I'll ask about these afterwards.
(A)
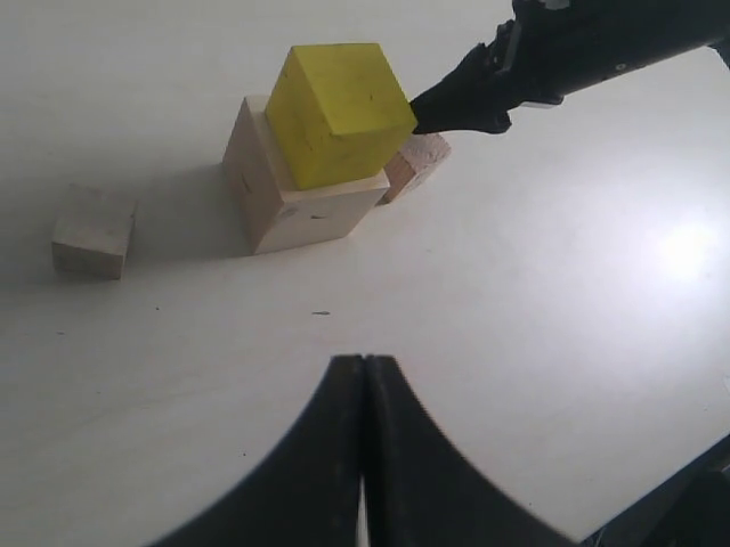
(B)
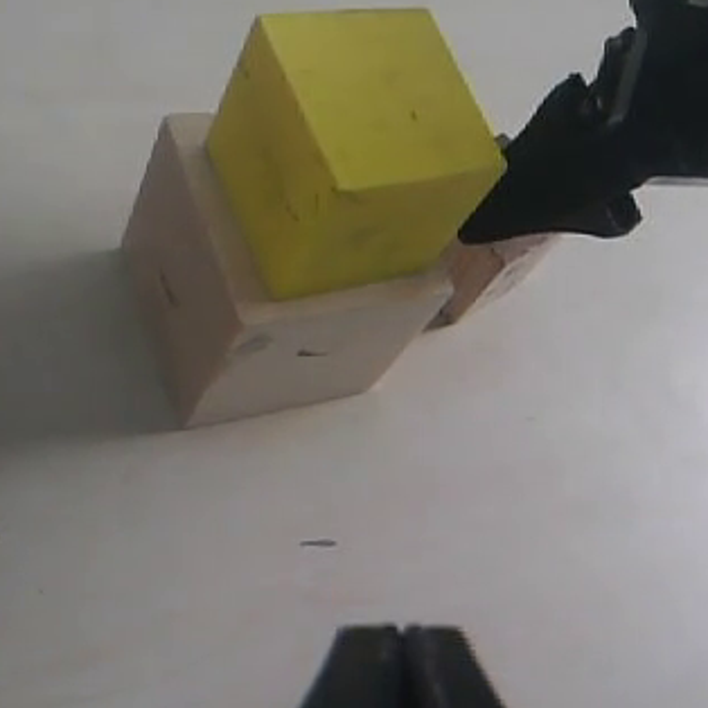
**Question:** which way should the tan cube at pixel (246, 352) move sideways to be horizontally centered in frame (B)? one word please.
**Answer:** right

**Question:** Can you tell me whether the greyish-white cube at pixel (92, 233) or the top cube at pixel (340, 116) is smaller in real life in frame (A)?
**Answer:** the greyish-white cube

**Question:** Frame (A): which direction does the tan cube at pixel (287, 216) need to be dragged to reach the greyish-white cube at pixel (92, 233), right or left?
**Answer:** left

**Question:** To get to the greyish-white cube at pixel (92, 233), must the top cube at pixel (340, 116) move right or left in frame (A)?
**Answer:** left

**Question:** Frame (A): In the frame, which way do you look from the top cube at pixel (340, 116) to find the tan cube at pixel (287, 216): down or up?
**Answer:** down

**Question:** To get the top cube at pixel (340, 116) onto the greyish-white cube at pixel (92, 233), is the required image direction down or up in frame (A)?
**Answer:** down

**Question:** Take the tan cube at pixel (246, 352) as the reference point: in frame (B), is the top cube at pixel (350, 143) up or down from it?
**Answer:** up

